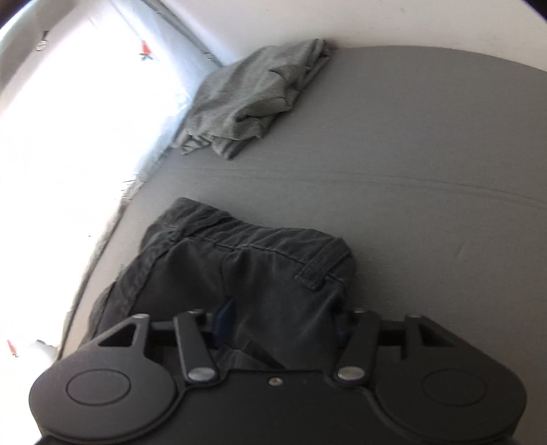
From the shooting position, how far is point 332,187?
0.196 m

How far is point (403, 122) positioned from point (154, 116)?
50.1cm

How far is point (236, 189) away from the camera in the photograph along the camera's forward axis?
10.64 inches

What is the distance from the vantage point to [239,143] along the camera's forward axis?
0.303 metres

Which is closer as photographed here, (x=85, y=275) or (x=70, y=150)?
(x=70, y=150)

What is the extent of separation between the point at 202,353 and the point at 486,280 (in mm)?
142

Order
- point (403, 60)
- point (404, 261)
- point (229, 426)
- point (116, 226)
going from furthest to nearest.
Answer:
1. point (116, 226)
2. point (403, 60)
3. point (404, 261)
4. point (229, 426)

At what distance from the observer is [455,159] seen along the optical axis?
14.1cm

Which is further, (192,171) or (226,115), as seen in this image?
(192,171)

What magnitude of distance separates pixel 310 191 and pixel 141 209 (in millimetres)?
373

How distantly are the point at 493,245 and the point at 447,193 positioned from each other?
4.7 cm

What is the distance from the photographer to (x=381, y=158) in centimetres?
18.0

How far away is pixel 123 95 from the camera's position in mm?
399

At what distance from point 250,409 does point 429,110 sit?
0.234 meters

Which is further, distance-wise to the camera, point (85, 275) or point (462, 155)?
point (85, 275)

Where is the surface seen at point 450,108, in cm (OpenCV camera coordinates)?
(14.5, -10.8, 15.6)

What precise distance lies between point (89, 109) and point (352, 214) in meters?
0.551

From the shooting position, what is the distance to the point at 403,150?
0.560ft

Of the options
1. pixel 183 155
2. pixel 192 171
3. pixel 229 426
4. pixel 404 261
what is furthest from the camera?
pixel 183 155

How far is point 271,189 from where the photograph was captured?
0.238 meters

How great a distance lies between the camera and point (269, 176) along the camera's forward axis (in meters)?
0.249

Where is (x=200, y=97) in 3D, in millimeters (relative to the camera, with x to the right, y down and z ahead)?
(-152, -266, 414)

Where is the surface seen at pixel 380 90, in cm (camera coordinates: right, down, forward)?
(10.4, -14.9, 21.2)
